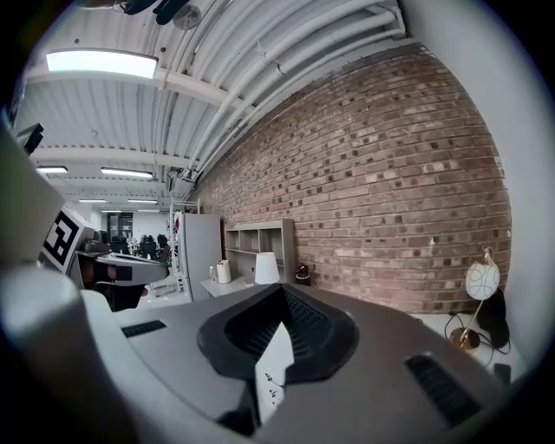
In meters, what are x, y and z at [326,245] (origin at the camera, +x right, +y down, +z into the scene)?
(0.295, 0.153, 0.813)

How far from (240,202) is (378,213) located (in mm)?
1372

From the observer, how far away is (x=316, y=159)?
33.73 inches

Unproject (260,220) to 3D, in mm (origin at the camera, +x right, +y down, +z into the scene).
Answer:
(-193, -13, 1264)

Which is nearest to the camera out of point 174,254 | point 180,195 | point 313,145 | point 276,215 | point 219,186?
point 313,145

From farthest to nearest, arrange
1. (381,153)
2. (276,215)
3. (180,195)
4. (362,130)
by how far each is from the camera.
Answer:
(180,195) → (276,215) → (362,130) → (381,153)

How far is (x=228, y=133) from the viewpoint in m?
1.48

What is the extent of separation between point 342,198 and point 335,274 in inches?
18.83

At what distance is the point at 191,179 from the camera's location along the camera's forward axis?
2624mm

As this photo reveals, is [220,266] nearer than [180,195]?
Yes

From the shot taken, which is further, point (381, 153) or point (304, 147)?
point (304, 147)

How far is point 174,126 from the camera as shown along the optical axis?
1.47 meters

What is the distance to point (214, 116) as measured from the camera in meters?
1.14

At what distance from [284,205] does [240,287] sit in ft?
2.72

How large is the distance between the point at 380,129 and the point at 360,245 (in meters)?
0.69

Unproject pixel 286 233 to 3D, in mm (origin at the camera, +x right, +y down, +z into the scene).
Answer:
(43, 81, 913)

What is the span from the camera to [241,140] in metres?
1.58

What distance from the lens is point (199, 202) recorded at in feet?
8.83

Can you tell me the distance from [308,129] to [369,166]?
56.3cm

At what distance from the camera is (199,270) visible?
1491mm

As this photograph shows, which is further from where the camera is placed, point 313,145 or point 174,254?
point 174,254

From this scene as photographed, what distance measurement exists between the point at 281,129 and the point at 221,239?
1.64 metres

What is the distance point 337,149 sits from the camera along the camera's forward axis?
29.47 inches
